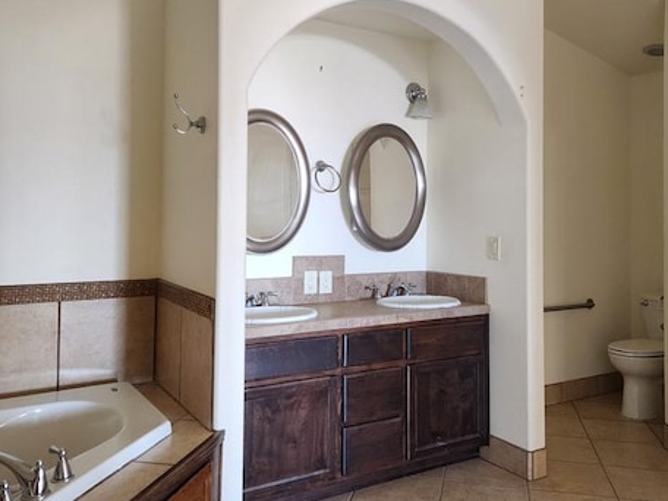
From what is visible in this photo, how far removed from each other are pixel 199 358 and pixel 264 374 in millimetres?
292

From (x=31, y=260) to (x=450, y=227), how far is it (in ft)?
6.65

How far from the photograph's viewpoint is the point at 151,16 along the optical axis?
93.7 inches

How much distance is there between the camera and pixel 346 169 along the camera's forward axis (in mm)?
2942

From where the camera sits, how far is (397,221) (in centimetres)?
305

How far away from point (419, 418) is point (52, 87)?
2146 mm

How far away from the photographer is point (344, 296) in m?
2.93

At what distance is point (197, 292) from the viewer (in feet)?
6.62

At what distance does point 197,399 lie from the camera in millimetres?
1988

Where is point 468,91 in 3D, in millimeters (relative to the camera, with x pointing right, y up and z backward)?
(724, 859, -2866)

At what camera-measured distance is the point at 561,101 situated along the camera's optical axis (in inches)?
141

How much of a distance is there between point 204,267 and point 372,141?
1.39 metres

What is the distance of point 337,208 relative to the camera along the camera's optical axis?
2.93 meters

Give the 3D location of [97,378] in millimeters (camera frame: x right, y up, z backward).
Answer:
(-990, -534, -2328)

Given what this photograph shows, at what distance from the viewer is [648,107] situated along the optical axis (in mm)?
3855

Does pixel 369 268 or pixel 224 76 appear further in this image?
pixel 369 268

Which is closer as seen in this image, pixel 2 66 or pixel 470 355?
pixel 2 66

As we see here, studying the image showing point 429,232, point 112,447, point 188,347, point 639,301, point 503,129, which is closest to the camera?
point 112,447

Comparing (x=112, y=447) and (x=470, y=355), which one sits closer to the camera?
(x=112, y=447)

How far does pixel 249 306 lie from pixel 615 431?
2.27 m

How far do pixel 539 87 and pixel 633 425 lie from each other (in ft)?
6.98

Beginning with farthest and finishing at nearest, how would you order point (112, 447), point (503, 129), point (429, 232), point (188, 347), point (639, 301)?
1. point (639, 301)
2. point (429, 232)
3. point (503, 129)
4. point (188, 347)
5. point (112, 447)

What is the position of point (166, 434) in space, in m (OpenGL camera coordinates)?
(-0.54, -0.59, -1.81)
